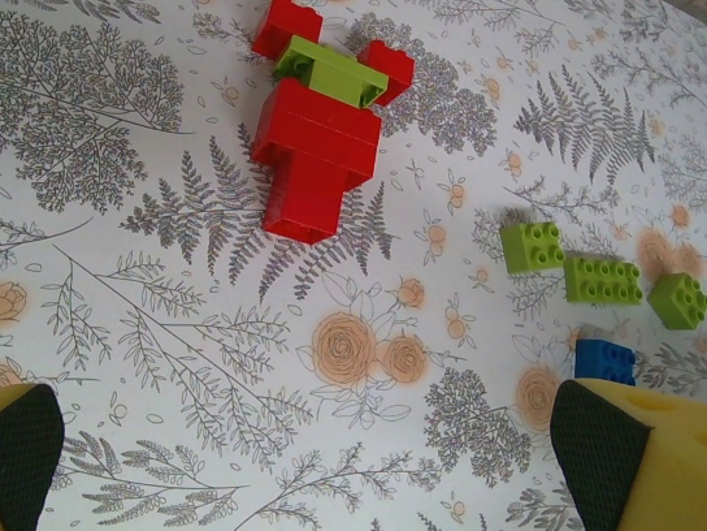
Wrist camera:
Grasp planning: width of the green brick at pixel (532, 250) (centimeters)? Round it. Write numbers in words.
four centimetres
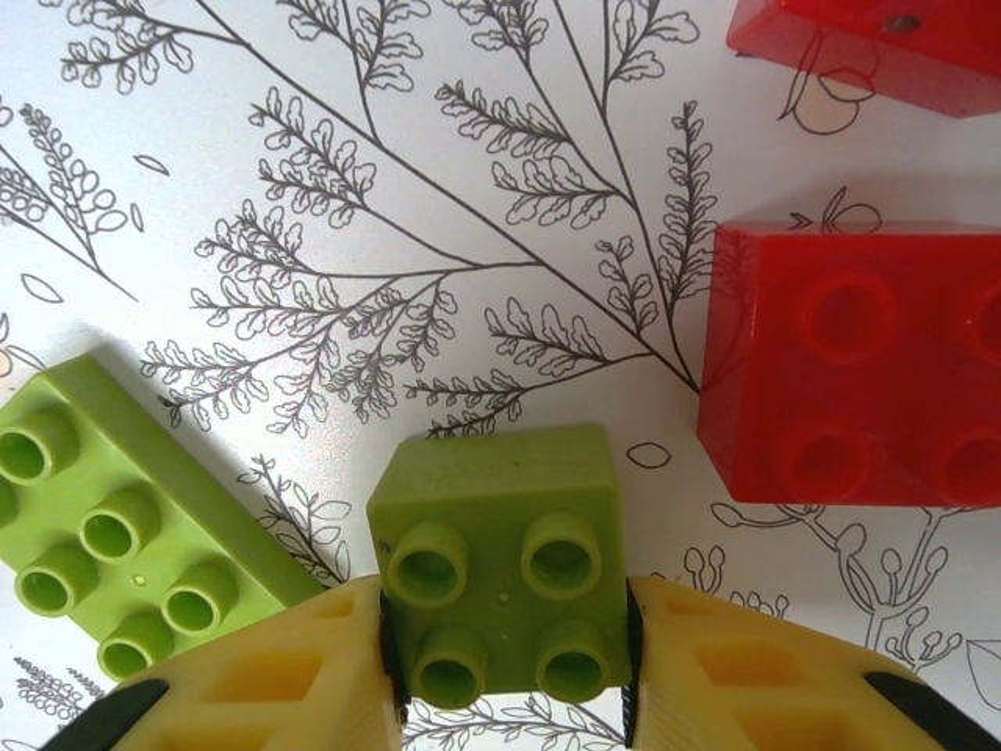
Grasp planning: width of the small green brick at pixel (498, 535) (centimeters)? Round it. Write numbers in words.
three centimetres
